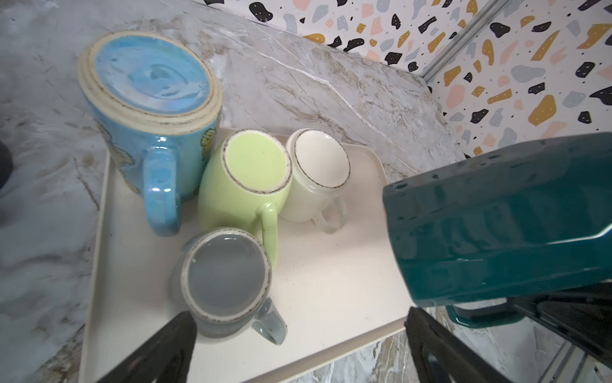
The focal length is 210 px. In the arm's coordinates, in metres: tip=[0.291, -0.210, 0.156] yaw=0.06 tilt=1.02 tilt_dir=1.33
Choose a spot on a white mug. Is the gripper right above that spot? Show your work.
White mug: pixel (319, 158)
Spot straight below the gripper: (238, 321)
Error right in the picture ≈ 0.049 m
Error up in the picture ≈ 0.141 m
Picture right, in the arm's axes = (cos(yaw), sin(yaw)) = (cos(0.06), sin(0.06)) = (0.998, 0.060)
Picture up, in the arm's axes = (-sin(yaw), cos(yaw)) = (-0.060, 0.998)
Move = error right * picture right + error up * picture up = 0.049 * (0.998, 0.060) + 0.141 * (-0.060, 0.998) = (0.040, 0.144) m
Target = tip + move = (0.291, -0.210) + (0.040, 0.144) = (0.331, -0.066) m
Length of the move = sqrt(0.040^2 + 0.144^2) = 0.149 m
Lined up (within 0.02 m)? 0.149 >= 0.02, so no
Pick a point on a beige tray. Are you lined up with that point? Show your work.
Beige tray: pixel (338, 293)
Spot straight below the gripper: (238, 321)
Error right in the picture ≈ 0.119 m
Error up in the picture ≈ 0.028 m
Picture right, in the arm's axes = (cos(yaw), sin(yaw)) = (cos(0.06), sin(0.06)) = (0.998, 0.060)
Picture up, in the arm's axes = (-sin(yaw), cos(yaw)) = (-0.060, 0.998)
Move = error right * picture right + error up * picture up = 0.119 * (0.998, 0.060) + 0.028 * (-0.060, 0.998) = (0.117, 0.035) m
Target = tip + move = (0.291, -0.210) + (0.117, 0.035) = (0.408, -0.175) m
Length of the move = sqrt(0.117^2 + 0.035^2) = 0.122 m
Lined up (within 0.02 m)? 0.122 >= 0.02, so no
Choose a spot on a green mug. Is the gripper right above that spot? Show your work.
Green mug: pixel (247, 176)
Spot straight below the gripper: (238, 321)
Error right in the picture ≈ -0.026 m (as if seen from straight overhead; perspective puts the point's pixel right of the landing spot)
Error up in the picture ≈ 0.088 m
Picture right, in the arm's axes = (cos(yaw), sin(yaw)) = (cos(0.06), sin(0.06)) = (0.998, 0.060)
Picture up, in the arm's axes = (-sin(yaw), cos(yaw)) = (-0.060, 0.998)
Move = error right * picture right + error up * picture up = -0.026 * (0.998, 0.060) + 0.088 * (-0.060, 0.998) = (-0.031, 0.086) m
Target = tip + move = (0.291, -0.210) + (-0.031, 0.086) = (0.260, -0.124) m
Length of the move = sqrt((-0.031)^2 + 0.086^2) = 0.091 m
Lined up (within 0.02 m)? 0.091 >= 0.02, so no
